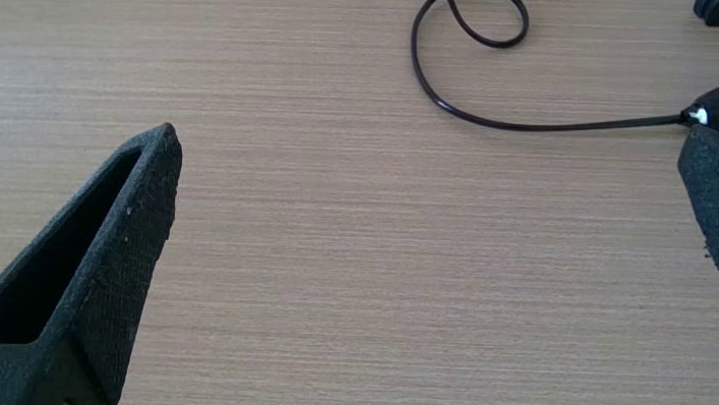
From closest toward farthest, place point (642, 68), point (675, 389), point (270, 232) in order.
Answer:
1. point (675, 389)
2. point (270, 232)
3. point (642, 68)

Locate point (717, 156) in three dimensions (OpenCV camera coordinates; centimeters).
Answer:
(6.0, -0.8, 10.8)

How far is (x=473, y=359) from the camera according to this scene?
0.912 ft

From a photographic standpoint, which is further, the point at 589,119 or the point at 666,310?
the point at 589,119

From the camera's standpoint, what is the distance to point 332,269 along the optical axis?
30.3 centimetres

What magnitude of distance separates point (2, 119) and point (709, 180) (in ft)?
1.182

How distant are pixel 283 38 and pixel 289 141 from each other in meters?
0.081

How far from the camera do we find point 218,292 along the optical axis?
0.298 metres

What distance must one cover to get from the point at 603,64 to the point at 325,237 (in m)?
0.194

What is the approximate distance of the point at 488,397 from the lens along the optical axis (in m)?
0.269

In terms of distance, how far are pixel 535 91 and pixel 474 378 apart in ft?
0.555

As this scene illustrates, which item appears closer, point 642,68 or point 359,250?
point 359,250

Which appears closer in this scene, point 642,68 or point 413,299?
point 413,299

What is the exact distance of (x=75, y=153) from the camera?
346 millimetres

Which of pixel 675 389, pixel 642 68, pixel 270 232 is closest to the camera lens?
pixel 675 389

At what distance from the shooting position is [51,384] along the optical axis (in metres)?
0.075

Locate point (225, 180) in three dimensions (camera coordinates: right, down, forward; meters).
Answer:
(-0.067, -0.011, 0.333)

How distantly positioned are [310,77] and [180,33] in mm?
90

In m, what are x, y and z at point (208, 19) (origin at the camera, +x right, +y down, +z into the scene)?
(-0.092, -0.113, 0.403)

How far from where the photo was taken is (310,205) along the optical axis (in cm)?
32.4

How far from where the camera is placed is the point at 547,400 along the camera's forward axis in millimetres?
268

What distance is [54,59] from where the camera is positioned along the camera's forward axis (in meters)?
0.387

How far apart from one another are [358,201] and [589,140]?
127 millimetres
